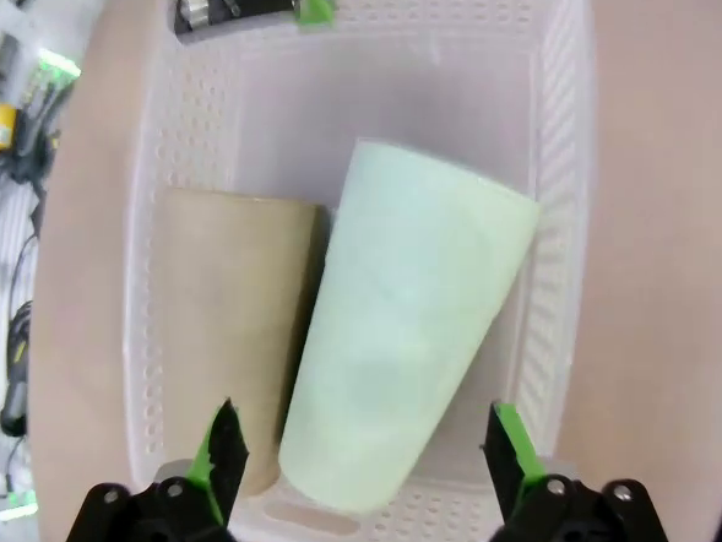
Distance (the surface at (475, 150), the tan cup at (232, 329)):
17 centimetres
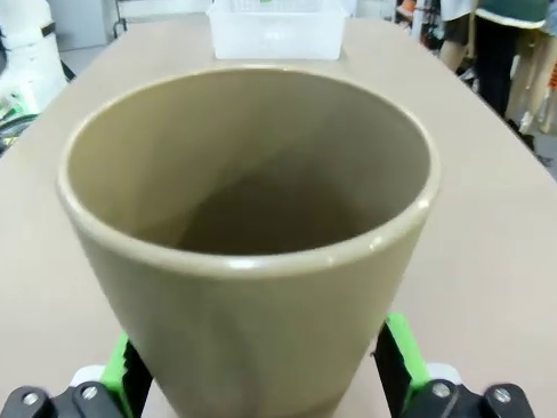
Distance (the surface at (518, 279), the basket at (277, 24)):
46 centimetres
